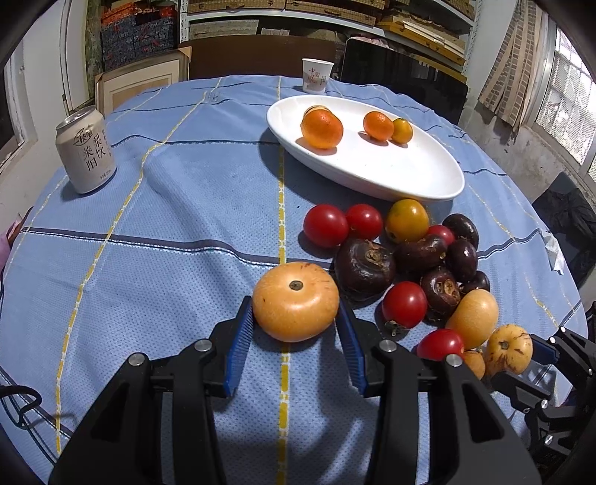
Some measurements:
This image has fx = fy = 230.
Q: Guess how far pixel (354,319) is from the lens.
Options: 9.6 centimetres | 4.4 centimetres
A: 9.6 centimetres
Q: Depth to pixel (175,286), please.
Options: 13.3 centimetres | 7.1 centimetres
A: 13.3 centimetres
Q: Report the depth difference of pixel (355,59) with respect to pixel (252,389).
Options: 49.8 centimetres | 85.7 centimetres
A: 85.7 centimetres
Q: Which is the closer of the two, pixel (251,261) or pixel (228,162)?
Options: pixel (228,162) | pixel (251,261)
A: pixel (251,261)
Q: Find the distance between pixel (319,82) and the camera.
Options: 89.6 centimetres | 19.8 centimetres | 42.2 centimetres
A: 42.2 centimetres
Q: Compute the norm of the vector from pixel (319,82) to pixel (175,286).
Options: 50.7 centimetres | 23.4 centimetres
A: 50.7 centimetres
